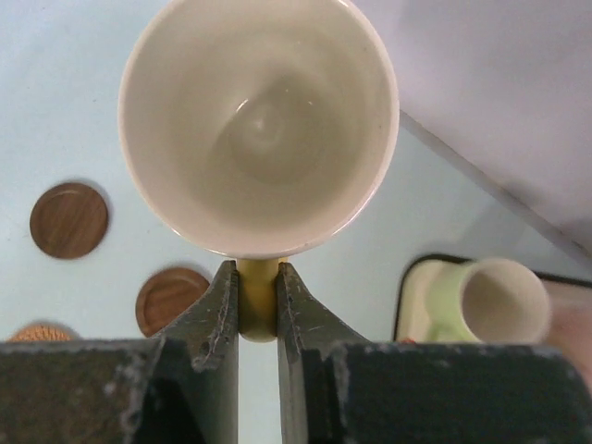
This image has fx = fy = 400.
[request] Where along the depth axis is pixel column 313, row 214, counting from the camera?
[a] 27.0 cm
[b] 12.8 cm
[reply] [b]
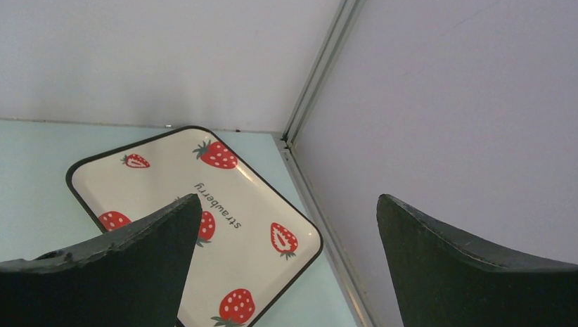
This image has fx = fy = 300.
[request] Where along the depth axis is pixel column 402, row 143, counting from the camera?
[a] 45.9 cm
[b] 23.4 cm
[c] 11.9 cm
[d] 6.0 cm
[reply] [a]
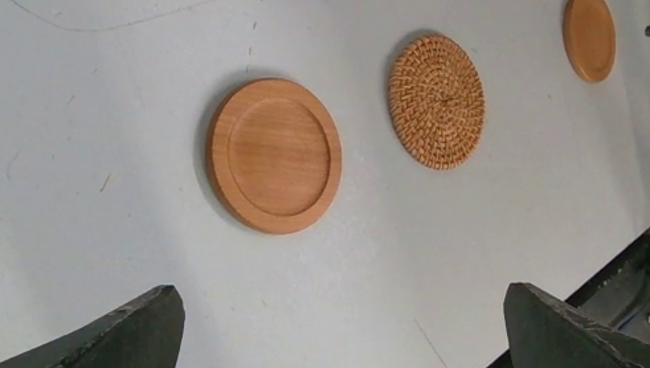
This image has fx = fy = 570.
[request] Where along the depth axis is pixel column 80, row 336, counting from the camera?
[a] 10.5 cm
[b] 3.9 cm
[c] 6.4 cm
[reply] [a]
